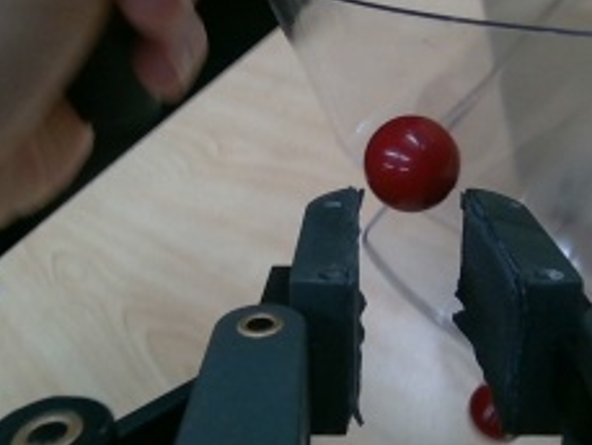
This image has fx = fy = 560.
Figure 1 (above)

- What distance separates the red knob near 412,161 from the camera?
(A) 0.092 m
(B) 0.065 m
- A
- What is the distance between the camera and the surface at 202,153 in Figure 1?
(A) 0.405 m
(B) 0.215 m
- A
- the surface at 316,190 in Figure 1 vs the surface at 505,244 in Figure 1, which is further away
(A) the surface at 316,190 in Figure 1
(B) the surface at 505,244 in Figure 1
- A
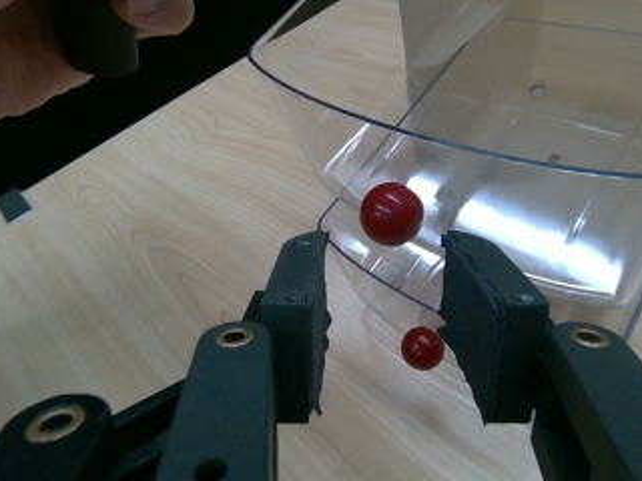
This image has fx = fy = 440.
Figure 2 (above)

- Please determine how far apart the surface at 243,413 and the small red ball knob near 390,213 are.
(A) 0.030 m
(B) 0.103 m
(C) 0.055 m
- C
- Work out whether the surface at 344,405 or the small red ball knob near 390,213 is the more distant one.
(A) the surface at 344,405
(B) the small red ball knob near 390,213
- A
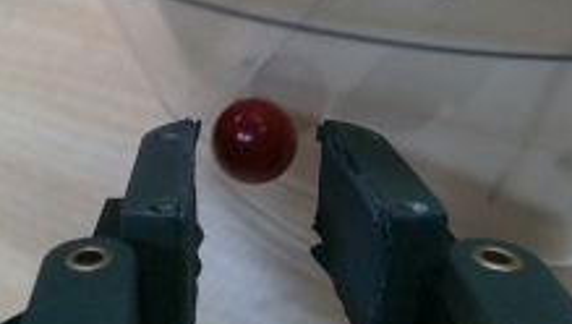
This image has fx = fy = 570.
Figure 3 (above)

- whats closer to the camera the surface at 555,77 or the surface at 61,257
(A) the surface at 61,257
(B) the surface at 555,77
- A
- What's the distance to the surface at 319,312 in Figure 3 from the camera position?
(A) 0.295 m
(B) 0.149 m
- B
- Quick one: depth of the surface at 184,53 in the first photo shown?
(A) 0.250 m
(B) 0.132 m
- B
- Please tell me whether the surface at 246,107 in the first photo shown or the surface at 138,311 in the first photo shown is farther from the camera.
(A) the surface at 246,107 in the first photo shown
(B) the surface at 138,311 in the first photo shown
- A
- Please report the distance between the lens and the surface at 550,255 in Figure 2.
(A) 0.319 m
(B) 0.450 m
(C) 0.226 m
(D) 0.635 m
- C
